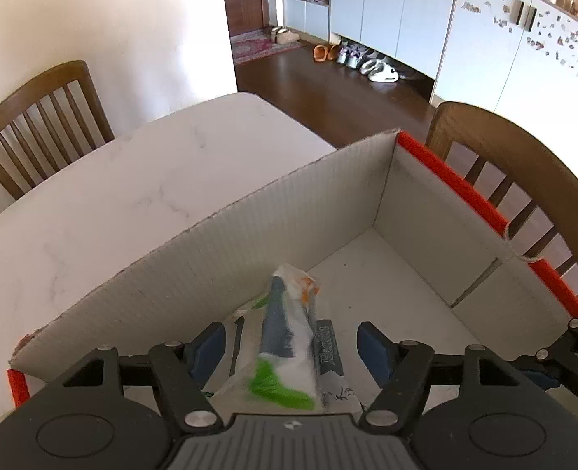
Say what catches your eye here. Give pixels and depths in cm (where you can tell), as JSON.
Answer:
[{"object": "open cardboard box", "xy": [254, 247], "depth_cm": 17.6}, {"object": "clear plastic packet", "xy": [291, 342]}, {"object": "white table", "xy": [130, 186], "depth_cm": 30.4}]

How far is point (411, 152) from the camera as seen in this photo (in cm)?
17.3

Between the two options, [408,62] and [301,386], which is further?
[408,62]

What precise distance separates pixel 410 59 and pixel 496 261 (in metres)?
1.89

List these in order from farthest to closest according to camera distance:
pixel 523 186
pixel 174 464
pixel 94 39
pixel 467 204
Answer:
1. pixel 94 39
2. pixel 523 186
3. pixel 467 204
4. pixel 174 464

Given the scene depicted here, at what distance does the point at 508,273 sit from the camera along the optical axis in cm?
14.3

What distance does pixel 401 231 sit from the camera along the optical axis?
220 mm

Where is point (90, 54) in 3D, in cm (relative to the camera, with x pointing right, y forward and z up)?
(-62.1, 70.5, 58.7)

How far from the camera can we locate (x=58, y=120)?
2.423 feet

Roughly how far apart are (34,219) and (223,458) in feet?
1.28

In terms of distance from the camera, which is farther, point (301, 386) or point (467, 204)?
point (467, 204)

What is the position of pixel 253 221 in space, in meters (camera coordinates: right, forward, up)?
(-0.018, 0.162, 0.007)

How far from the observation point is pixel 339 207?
0.20m

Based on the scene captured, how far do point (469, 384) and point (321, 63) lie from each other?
2395mm

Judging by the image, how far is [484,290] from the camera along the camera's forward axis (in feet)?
0.55

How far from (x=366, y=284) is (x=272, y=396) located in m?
0.13

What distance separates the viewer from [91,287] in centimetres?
23.8

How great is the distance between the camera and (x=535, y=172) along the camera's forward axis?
306mm
